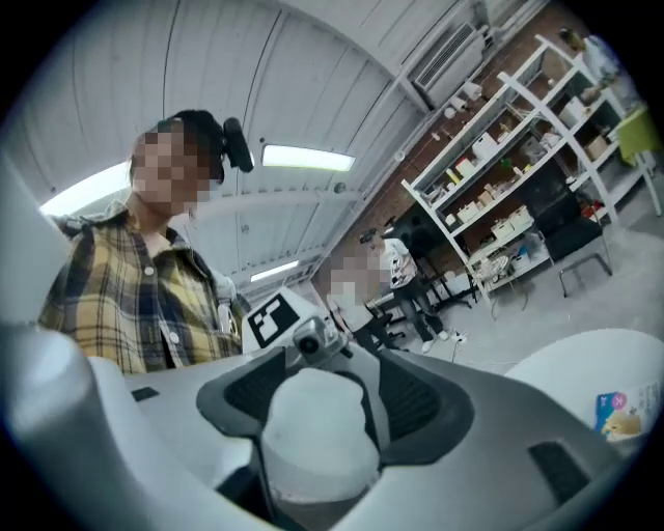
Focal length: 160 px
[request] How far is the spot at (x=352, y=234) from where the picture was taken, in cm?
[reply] About 378.8 cm.
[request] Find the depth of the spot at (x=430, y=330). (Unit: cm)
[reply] About 199.6 cm.
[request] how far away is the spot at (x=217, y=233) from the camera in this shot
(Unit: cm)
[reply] About 206.9 cm.
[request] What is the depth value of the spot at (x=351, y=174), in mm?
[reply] About 2626 mm.
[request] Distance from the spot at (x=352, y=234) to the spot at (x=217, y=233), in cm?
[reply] About 286.5 cm.
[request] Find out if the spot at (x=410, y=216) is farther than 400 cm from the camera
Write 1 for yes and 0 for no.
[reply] 0
